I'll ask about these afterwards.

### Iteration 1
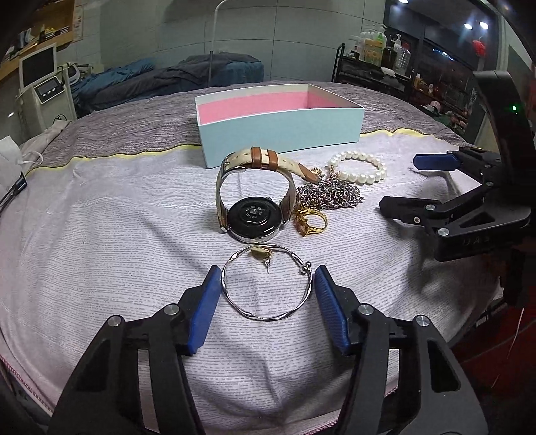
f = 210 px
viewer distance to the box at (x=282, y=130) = 201 millimetres
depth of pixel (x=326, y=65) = 1110 millimetres
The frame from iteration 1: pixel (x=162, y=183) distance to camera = 177 millimetres

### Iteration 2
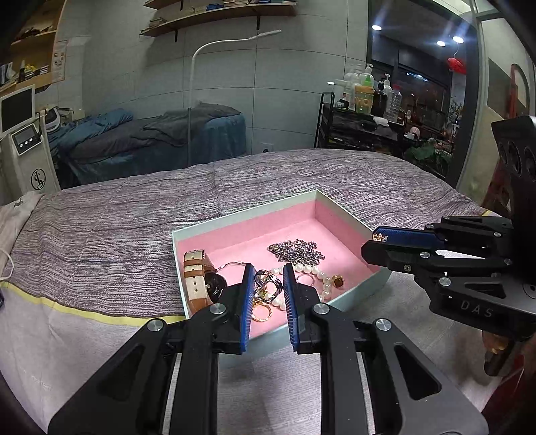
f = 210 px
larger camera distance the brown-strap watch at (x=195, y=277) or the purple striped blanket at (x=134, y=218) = The purple striped blanket
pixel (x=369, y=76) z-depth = 725 millimetres
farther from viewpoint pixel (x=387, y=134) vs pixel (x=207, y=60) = Pixel (x=207, y=60)
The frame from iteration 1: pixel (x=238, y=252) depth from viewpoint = 132 millimetres
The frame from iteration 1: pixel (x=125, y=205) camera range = 147 millimetres
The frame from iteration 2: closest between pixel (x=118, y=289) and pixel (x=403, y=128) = Pixel (x=118, y=289)
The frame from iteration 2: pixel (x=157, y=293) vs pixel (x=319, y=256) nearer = Pixel (x=157, y=293)
